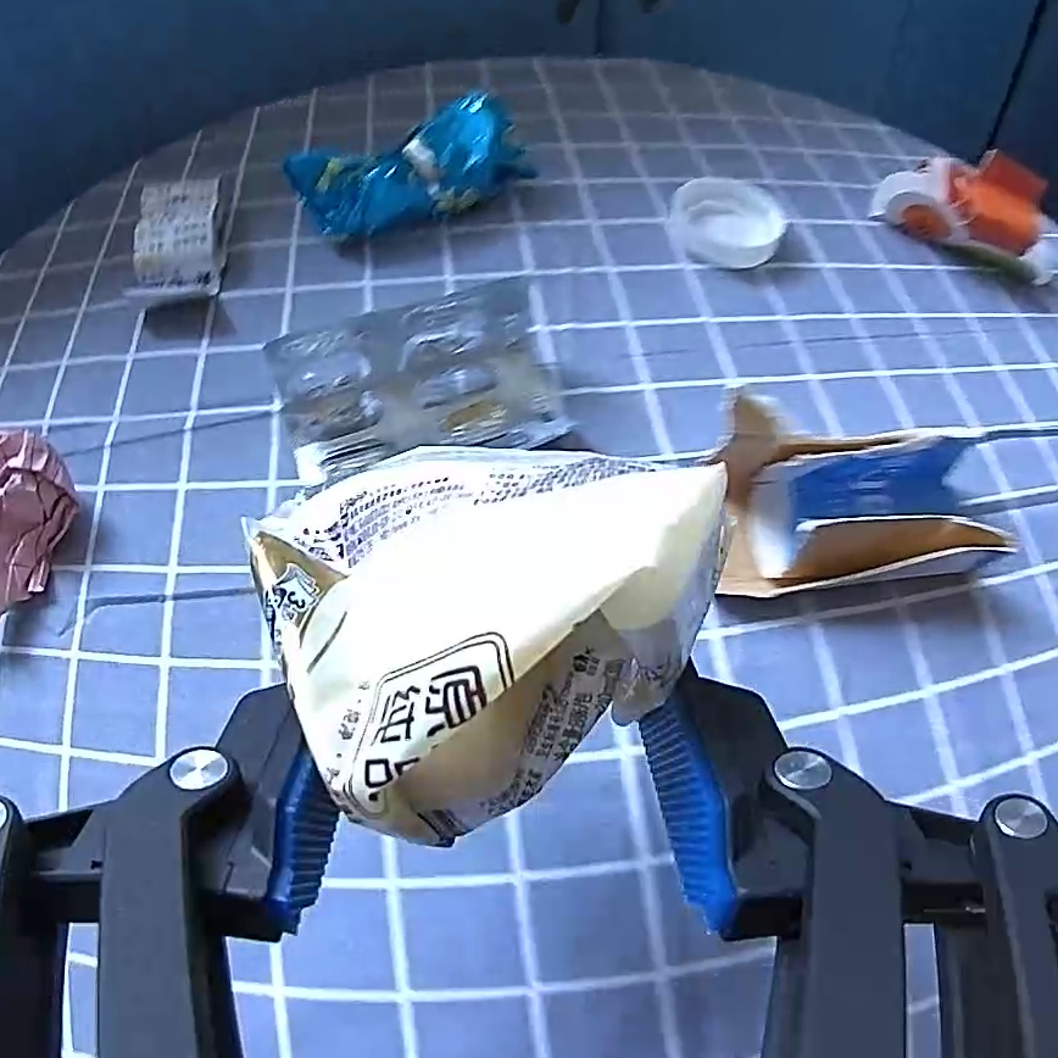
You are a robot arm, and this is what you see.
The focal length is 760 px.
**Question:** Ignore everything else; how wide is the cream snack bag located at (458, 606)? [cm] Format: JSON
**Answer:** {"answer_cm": 5.6}

